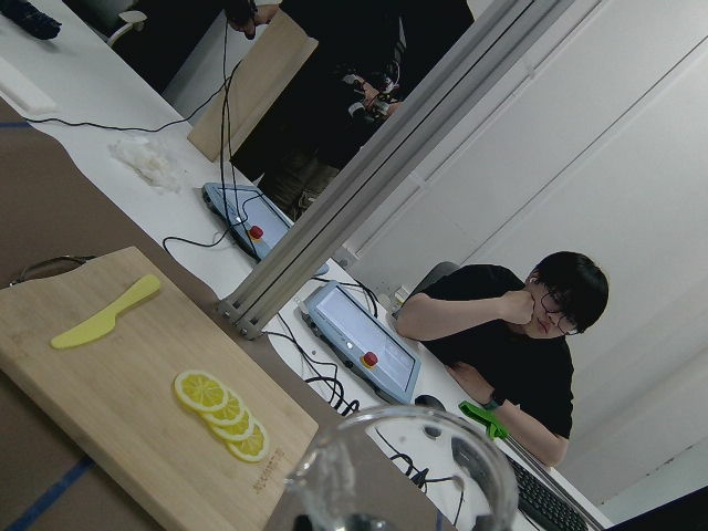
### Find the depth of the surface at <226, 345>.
Roughly 0.63m.

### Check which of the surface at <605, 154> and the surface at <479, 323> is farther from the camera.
The surface at <605, 154>.

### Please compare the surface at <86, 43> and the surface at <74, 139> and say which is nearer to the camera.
The surface at <74, 139>.

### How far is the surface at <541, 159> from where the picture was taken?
Roughly 2.37m.

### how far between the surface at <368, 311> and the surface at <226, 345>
Roughly 0.63m.

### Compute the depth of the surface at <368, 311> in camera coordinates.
Roughly 1.23m.

